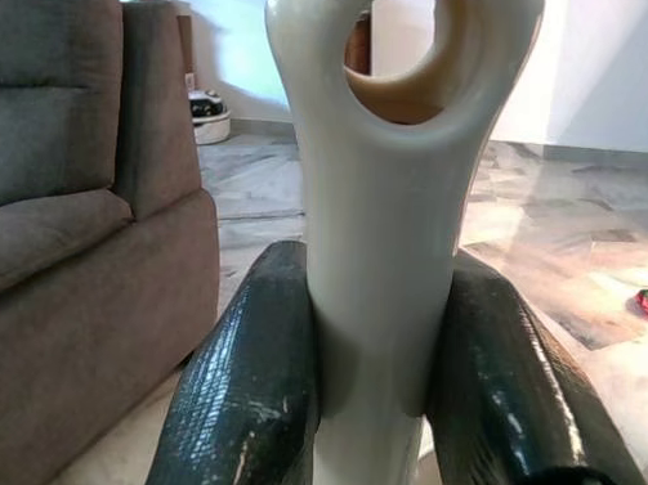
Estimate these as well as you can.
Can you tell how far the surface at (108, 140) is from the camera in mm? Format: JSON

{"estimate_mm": 902}

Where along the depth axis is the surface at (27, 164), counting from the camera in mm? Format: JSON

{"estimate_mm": 859}

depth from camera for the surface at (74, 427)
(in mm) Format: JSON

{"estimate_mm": 944}

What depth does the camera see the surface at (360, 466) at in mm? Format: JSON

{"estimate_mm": 92}

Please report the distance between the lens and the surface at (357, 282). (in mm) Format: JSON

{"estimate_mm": 67}

